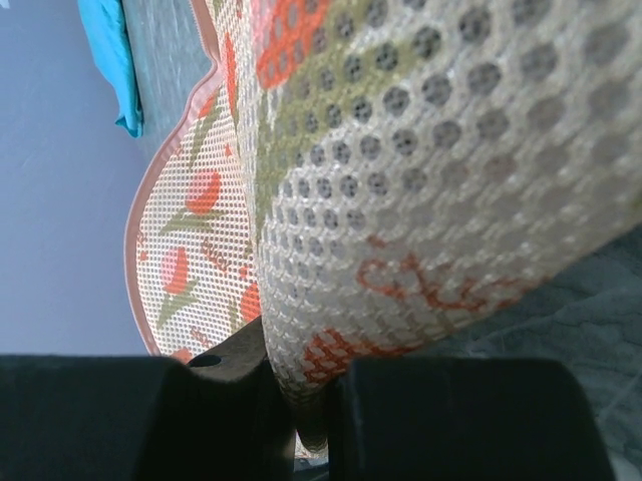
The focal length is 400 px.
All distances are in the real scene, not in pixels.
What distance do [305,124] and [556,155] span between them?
0.113 feet

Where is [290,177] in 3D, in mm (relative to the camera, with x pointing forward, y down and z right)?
(65, -10, -6)

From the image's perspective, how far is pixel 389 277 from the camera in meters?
0.06

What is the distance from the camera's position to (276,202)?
7.0 centimetres

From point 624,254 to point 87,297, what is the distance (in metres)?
0.80

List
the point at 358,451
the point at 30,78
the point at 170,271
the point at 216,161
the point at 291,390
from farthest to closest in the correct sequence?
the point at 30,78, the point at 170,271, the point at 216,161, the point at 291,390, the point at 358,451

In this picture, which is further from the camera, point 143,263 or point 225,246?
point 143,263

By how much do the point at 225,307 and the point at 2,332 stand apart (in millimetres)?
680

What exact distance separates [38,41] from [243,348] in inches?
30.74

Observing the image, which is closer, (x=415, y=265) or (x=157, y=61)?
(x=415, y=265)

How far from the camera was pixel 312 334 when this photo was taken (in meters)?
0.07

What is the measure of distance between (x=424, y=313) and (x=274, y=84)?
44mm

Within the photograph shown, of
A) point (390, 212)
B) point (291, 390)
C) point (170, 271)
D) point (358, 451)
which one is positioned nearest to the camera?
point (358, 451)

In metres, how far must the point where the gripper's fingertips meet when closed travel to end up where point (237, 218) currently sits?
0.05

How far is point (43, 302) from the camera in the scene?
0.67 meters

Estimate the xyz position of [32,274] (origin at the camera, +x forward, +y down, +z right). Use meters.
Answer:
(0.658, 0.060, -0.501)

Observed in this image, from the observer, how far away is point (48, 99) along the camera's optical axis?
2.103 ft

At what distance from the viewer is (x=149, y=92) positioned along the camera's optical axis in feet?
1.50

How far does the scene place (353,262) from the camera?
61 mm

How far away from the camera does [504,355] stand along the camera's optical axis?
0.12 metres

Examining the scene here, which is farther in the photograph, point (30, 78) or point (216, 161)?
point (30, 78)

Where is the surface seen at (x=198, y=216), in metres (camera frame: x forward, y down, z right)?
(0.194, -0.011, -0.065)

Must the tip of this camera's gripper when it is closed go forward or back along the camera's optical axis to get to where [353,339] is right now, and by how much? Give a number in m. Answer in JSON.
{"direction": "back", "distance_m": 0.081}

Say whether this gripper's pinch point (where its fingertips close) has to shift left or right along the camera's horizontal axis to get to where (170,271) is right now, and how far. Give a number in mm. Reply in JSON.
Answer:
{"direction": "left", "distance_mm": 81}

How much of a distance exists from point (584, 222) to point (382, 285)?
0.093 feet

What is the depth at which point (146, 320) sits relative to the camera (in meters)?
0.23

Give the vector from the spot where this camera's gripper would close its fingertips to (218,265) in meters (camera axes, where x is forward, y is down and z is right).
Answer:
(0.041, -0.006, -0.048)
